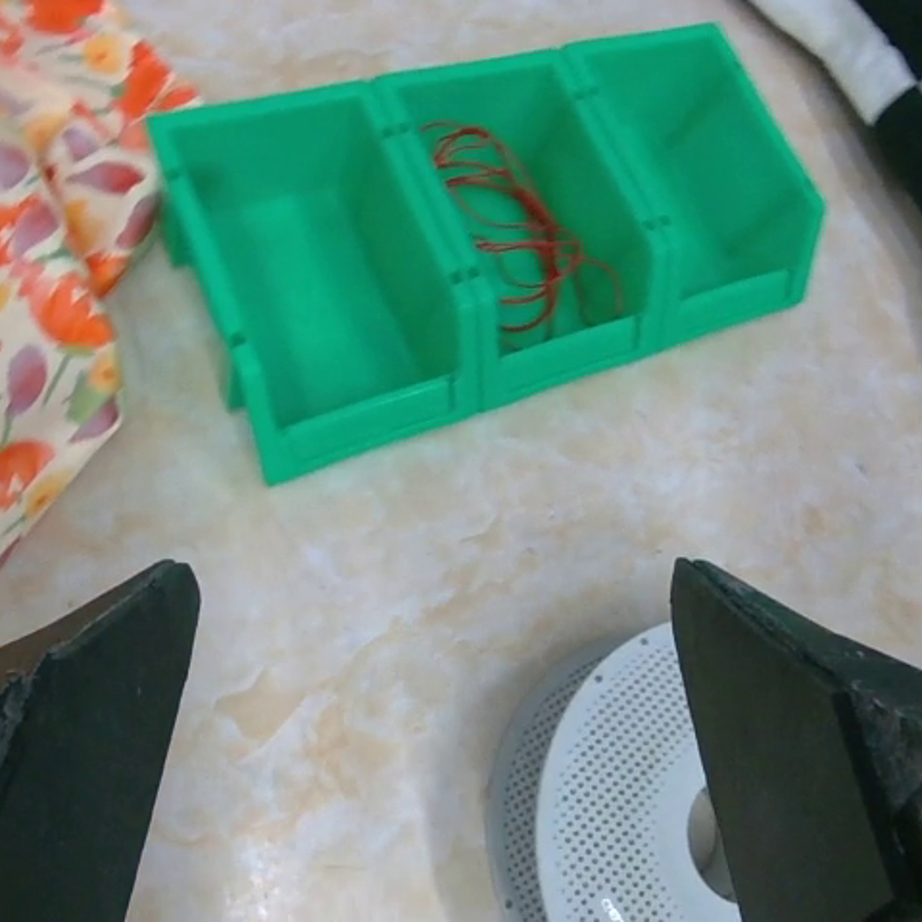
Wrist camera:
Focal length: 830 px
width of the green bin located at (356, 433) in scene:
0.185 metres
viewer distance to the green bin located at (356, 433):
0.419 metres
